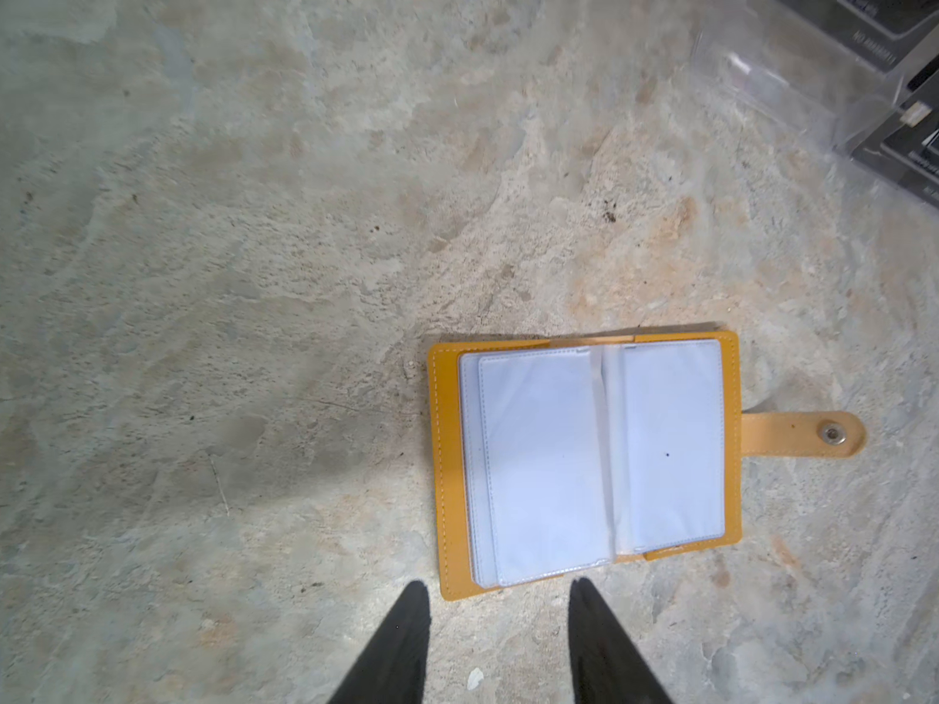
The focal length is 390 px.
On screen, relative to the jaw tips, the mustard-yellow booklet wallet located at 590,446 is higher.
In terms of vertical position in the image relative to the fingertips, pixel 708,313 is further up.
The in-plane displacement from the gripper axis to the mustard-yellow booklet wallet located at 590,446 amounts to 4cm to the right and 3cm down.
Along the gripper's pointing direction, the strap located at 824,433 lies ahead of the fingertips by 9cm.
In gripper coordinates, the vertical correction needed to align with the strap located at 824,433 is 2cm down.
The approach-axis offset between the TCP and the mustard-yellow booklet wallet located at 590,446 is 9cm.
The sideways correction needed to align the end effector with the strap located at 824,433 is 15cm to the right.
